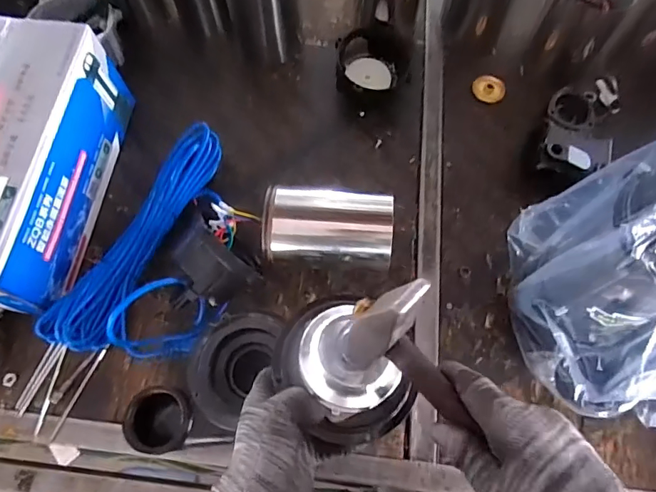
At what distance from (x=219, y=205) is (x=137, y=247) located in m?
0.152

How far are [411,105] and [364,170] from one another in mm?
165

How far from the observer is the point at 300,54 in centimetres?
88.3

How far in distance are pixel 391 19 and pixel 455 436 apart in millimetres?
712

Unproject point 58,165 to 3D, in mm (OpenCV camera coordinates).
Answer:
(-371, -110, 636)

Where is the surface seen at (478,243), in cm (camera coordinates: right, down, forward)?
(23.8, -0.4, 73.3)

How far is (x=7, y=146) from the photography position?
23.41 inches

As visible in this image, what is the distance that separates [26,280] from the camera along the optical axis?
0.605 m

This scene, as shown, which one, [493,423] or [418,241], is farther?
[418,241]

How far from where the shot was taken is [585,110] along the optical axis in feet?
2.625

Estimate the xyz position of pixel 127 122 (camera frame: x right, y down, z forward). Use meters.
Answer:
(-0.351, -0.217, 0.811)

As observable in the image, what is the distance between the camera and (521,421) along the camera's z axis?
0.306 meters

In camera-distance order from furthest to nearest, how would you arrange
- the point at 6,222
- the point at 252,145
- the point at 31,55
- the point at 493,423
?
the point at 252,145, the point at 31,55, the point at 6,222, the point at 493,423

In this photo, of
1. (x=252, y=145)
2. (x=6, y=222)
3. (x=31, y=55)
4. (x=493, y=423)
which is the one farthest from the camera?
(x=252, y=145)

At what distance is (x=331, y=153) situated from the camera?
2.599 ft

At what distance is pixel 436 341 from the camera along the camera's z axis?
2.211 feet

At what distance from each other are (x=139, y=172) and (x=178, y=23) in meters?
0.330

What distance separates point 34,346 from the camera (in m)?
0.662

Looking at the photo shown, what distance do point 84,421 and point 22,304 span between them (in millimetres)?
180

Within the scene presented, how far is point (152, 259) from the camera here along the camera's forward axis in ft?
2.299

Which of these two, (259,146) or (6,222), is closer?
(6,222)

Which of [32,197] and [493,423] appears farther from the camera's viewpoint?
[32,197]

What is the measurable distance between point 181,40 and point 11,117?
41.0cm
